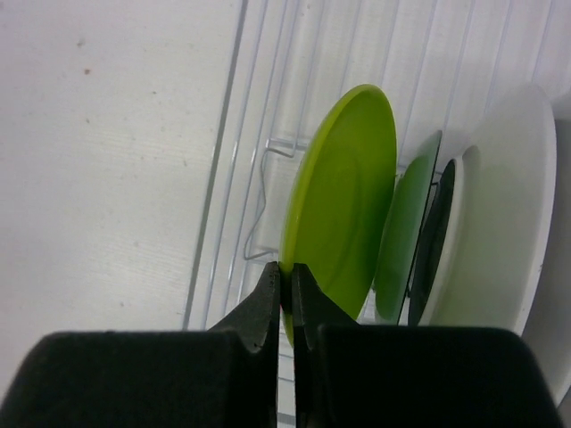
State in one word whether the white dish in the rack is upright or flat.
upright
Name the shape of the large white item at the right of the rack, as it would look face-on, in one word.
round
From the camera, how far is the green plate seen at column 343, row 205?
19.5 cm
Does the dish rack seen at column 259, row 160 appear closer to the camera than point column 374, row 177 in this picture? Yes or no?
No
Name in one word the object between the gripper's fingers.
plate
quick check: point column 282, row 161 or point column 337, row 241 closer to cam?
Point column 337, row 241
